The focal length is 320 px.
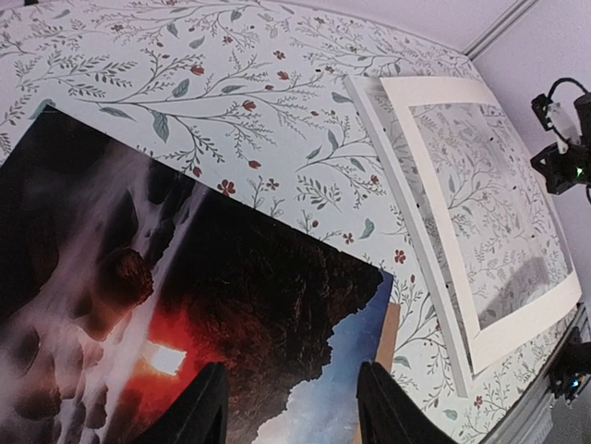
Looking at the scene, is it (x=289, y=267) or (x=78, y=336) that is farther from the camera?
(x=289, y=267)

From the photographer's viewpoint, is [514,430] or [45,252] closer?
[45,252]

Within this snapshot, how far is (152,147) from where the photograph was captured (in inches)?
10.47

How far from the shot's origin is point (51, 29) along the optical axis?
0.259 m

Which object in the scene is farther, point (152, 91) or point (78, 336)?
point (152, 91)

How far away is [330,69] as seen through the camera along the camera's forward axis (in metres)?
0.403

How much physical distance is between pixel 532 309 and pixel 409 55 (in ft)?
1.612

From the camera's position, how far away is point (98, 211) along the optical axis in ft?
0.740

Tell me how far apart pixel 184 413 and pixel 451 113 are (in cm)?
58.7

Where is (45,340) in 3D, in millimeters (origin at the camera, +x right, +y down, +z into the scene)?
(-186, 92, 174)

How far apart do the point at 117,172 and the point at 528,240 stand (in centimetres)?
64.4

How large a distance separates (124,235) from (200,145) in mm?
112

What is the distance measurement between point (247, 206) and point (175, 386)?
16.4 centimetres

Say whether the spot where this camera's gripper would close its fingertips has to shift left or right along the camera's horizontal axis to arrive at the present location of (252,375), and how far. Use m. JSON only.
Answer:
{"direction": "left", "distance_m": 0.032}

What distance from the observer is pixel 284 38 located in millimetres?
394

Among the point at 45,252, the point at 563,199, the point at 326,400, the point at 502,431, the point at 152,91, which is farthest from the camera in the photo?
the point at 563,199

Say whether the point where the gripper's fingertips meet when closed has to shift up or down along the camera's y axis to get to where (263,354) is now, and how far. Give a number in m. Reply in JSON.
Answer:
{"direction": "down", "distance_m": 0.059}

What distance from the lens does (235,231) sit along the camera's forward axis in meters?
0.267

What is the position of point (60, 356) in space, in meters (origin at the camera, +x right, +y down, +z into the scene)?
(-0.174, 0.104, 0.175)

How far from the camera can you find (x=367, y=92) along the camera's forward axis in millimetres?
416

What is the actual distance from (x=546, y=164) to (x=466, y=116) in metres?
0.207

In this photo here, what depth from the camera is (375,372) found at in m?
0.083

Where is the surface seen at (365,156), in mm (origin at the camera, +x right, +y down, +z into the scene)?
(86, -72, 364)

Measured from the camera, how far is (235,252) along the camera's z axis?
0.261 metres

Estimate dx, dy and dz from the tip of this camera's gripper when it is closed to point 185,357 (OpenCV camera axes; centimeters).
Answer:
(-8.2, 5.5, 12.1)

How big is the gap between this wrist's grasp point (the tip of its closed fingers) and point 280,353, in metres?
0.162

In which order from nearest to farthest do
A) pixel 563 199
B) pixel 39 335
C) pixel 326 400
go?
pixel 39 335
pixel 326 400
pixel 563 199
